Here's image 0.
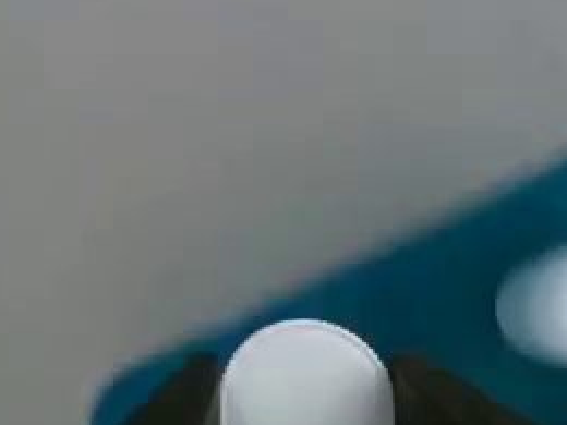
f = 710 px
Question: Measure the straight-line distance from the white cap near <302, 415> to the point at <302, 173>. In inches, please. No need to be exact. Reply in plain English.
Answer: The white cap near <302, 415> and the point at <302, 173> sit about 7 in from each other.

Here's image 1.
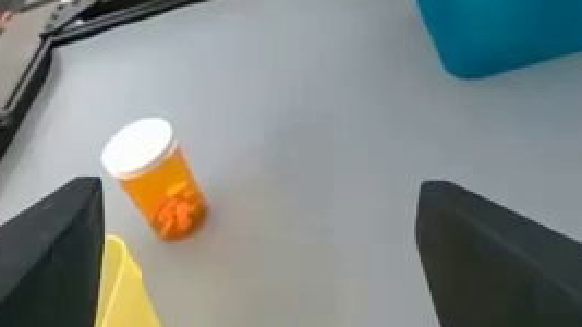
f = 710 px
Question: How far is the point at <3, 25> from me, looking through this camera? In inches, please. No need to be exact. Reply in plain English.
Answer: From where the picture was taken, the point at <3, 25> is about 123 in away.

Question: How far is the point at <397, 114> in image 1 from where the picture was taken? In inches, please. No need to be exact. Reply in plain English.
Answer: The camera is separated from the point at <397, 114> in image 1 by 19 in.

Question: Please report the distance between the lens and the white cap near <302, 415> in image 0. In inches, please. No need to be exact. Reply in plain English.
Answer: From where the picture was taken, the white cap near <302, 415> in image 0 is about 4 in away.

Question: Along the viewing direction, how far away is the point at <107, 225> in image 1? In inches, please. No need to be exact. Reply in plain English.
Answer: The image puts the point at <107, 225> in image 1 at a depth of 19 in.

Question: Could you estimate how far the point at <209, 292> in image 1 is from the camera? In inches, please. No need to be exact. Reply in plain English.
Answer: The distance from the camera to the point at <209, 292> in image 1 is 17 in.

